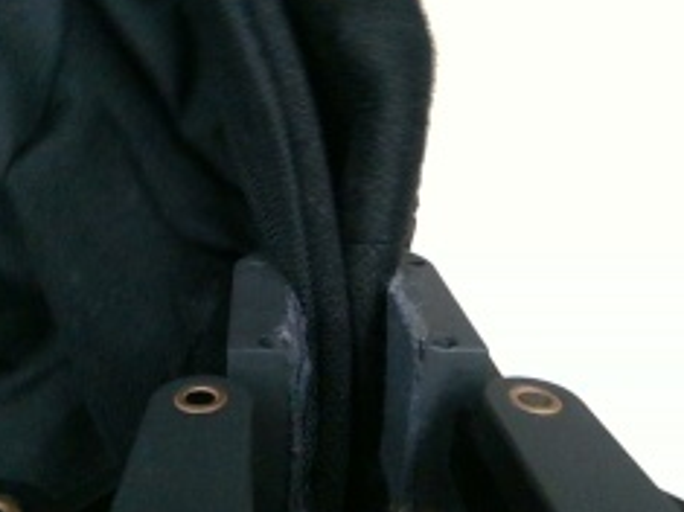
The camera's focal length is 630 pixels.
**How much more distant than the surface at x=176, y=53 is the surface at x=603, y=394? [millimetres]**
40

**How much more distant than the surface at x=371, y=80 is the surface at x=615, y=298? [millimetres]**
61

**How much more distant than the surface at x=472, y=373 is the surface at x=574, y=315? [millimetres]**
70

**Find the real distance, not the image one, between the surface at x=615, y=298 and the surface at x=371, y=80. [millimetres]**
90

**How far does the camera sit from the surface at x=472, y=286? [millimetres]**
149

